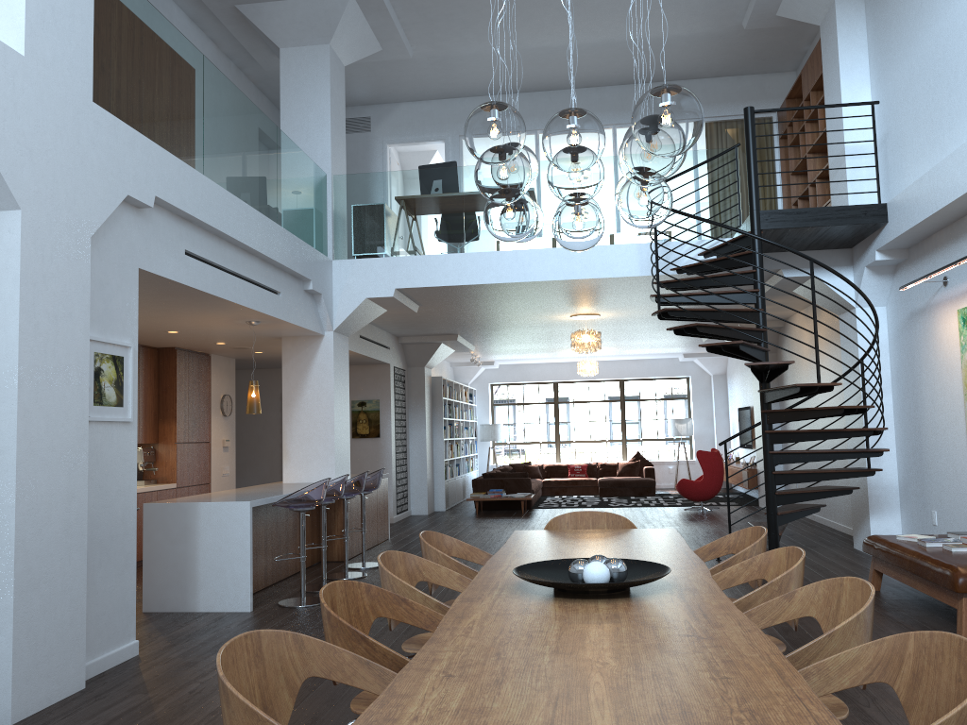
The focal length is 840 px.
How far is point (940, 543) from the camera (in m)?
6.006
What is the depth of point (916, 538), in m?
6.332
